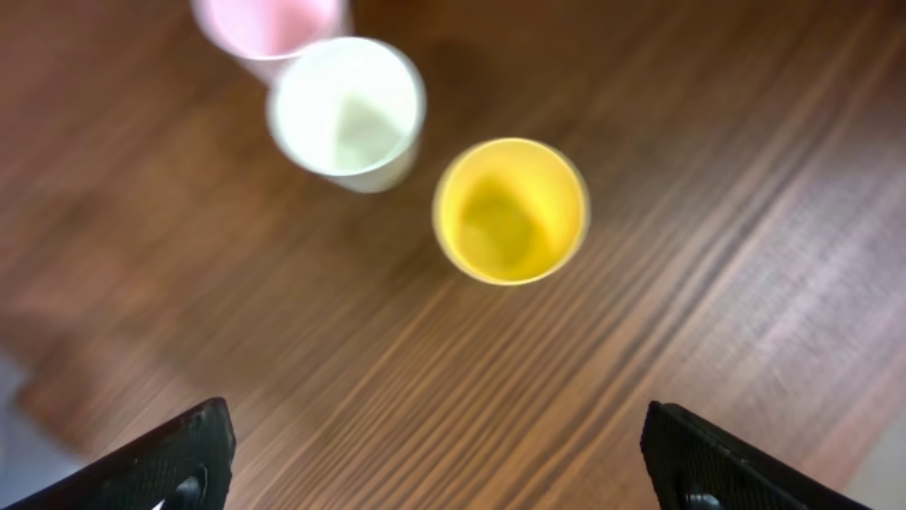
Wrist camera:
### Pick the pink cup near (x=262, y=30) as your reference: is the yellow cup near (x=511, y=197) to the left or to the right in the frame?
Right

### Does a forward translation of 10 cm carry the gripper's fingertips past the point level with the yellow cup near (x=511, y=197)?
No

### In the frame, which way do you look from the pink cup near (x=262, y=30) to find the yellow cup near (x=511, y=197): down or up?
Down

